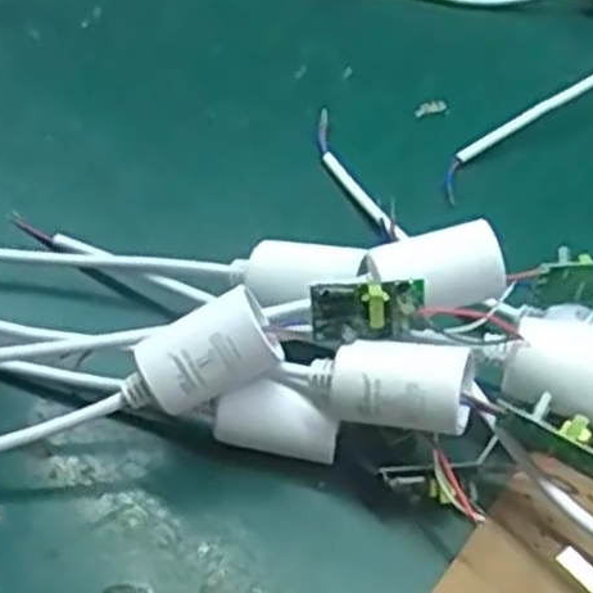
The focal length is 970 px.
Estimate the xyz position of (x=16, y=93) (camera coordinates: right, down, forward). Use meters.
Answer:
(-0.135, -0.097, 0.487)

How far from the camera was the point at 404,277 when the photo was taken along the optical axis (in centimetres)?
32.5

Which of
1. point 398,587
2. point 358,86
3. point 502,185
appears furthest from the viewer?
point 358,86

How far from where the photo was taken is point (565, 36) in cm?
53.2

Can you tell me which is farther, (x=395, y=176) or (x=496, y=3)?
(x=496, y=3)

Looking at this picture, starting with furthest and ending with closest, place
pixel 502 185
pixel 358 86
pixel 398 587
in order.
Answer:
pixel 358 86 > pixel 502 185 > pixel 398 587

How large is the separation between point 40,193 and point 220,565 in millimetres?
209

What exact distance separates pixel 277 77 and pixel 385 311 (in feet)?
0.715

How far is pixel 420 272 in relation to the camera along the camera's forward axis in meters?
0.325

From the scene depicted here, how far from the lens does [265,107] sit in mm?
479

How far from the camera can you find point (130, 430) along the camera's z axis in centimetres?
35.8

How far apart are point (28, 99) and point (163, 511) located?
242mm

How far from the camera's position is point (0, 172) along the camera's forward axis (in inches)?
17.76

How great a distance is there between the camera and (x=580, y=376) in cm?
32.1

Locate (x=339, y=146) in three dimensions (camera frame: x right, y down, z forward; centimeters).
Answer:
(2.0, -6.9, 46.0)

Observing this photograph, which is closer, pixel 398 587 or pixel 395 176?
pixel 398 587

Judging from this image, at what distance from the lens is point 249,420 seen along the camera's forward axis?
330 mm

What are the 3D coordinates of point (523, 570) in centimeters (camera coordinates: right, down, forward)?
(7.4, 8.9, 30.7)

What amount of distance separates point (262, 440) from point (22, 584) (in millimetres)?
91

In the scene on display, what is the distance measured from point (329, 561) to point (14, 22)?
1.143ft

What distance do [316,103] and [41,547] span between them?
0.851 ft

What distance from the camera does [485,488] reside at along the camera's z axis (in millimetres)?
329
